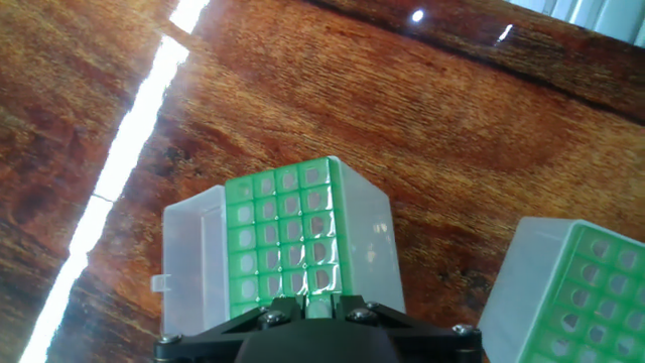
estimated 3D distance, point (500, 173) to point (344, 23) ... 206 mm
sensor-to-point (505, 163) distance ... 423 mm
point (505, 163) → point (520, 153) length ... 16 mm
point (609, 84) z distance from camera ... 414 mm
point (519, 65) distance from lens ... 424 mm
range to point (344, 23) ... 444 mm
